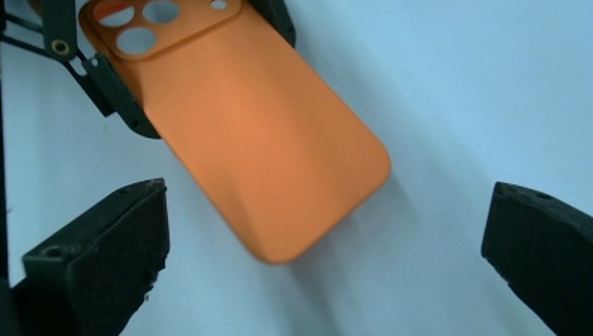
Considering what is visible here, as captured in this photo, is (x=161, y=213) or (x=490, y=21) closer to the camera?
(x=161, y=213)

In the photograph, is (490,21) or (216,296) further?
(490,21)

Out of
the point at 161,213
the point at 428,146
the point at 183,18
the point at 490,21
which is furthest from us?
the point at 490,21

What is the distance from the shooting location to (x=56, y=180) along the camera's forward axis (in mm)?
190

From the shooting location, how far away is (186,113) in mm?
137

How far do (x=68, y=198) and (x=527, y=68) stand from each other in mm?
304

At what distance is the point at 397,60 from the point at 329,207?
0.475ft

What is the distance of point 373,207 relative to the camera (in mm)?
180

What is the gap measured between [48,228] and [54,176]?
0.108 feet

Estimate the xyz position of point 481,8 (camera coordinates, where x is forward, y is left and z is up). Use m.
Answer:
(0.248, -0.141, 0.122)

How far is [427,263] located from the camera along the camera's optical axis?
167 mm

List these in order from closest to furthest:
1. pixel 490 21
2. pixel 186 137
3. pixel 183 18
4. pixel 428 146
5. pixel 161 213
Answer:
pixel 161 213 < pixel 186 137 < pixel 183 18 < pixel 428 146 < pixel 490 21

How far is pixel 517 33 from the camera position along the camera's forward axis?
23.6 centimetres

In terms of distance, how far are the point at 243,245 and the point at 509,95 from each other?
0.198m

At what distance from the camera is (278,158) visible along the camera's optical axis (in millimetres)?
134

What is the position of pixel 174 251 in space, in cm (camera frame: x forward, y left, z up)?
(17.1, 6.4, -4.4)

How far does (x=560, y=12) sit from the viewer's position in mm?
245

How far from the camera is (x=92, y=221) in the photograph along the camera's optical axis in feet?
0.202

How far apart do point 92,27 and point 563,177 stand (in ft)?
0.831

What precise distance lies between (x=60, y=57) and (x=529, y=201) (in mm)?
157

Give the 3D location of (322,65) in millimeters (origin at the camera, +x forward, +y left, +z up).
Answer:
(225, -18, 71)

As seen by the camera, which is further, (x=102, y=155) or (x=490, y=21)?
(x=490, y=21)

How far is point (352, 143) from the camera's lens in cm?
14.1
